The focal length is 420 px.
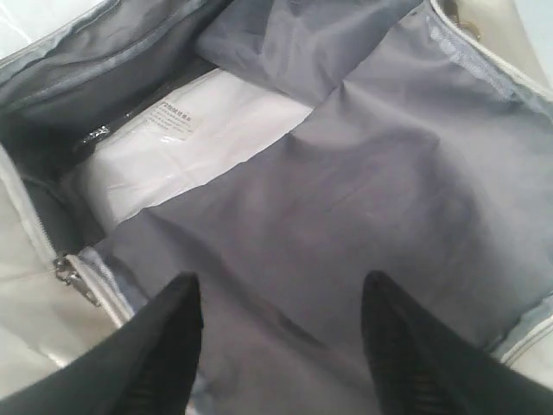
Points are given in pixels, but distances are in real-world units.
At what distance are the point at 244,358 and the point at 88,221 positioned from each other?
20.3 centimetres

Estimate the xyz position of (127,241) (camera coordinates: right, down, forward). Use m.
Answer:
(-0.092, 0.033, 0.266)

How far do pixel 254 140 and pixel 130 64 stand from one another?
0.138 metres

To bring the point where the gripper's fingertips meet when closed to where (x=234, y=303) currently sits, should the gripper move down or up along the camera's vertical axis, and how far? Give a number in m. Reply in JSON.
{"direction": "down", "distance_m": 0.038}

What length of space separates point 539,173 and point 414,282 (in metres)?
0.092

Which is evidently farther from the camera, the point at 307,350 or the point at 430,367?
the point at 307,350

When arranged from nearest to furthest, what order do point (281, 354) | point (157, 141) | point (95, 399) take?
point (95, 399), point (281, 354), point (157, 141)

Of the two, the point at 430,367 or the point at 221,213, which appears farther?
the point at 221,213

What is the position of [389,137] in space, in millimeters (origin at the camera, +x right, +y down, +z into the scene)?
(80, -36, 300)

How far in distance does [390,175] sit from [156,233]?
0.521 ft

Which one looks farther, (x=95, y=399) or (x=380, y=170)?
(x=380, y=170)

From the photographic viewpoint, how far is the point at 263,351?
241 millimetres

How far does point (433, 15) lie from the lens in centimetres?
26.1

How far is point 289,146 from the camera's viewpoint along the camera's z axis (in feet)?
1.029

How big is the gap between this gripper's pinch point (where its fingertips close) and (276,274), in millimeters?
147

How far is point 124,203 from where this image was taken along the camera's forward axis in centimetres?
36.8

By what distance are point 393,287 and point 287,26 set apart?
28.9 cm

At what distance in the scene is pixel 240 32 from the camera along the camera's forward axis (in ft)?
1.249

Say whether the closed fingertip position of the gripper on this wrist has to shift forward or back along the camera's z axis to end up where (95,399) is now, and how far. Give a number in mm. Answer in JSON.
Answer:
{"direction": "back", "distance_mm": 57}

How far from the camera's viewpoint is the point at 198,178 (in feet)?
1.217

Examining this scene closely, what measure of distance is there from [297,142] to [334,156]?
0.100 feet

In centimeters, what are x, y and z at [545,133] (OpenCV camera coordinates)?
(14.8, -3.0, 23.6)

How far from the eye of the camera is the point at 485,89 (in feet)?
0.810

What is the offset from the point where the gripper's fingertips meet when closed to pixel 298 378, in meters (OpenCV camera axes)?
(0.011, 0.071, 0.111)

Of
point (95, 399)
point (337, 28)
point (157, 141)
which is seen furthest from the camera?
point (157, 141)

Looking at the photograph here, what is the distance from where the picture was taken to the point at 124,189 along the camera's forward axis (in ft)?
1.236

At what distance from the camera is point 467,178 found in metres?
0.262
